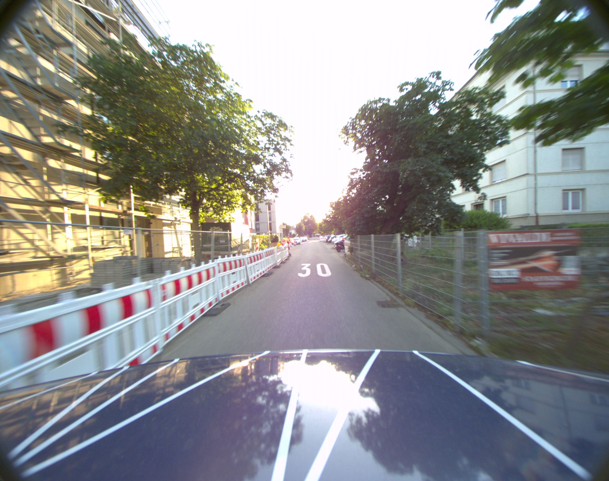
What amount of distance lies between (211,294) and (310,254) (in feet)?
48.7

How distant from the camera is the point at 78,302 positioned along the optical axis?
21.1ft

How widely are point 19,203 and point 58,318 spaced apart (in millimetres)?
9113

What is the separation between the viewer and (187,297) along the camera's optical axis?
12.8 feet

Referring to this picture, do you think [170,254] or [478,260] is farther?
[170,254]

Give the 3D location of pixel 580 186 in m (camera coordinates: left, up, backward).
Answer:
(-20.15, 4.16, -15.71)

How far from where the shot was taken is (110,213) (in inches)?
404

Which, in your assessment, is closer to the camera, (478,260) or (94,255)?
(478,260)

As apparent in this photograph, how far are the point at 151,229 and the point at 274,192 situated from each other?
33.2 ft

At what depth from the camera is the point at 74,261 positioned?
7.93 meters

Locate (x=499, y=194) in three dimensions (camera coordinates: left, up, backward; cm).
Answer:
(-1656, 411, -1831)

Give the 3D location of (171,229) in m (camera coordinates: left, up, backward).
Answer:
(9.86, 0.97, -15.68)

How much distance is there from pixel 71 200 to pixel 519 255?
537 inches

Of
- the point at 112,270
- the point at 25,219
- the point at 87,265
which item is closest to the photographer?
the point at 112,270

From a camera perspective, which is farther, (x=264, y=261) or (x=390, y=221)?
(x=390, y=221)

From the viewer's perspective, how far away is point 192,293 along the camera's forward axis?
4.10 metres

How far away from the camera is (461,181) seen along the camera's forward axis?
7323 millimetres

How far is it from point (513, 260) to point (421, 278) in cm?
436

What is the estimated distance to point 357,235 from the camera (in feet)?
35.4

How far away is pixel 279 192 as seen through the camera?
13.9 metres

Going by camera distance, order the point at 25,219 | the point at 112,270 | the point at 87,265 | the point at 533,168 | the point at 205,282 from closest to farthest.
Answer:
the point at 205,282, the point at 112,270, the point at 25,219, the point at 87,265, the point at 533,168

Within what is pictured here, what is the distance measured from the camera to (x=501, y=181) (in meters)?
18.2

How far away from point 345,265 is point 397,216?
376 cm
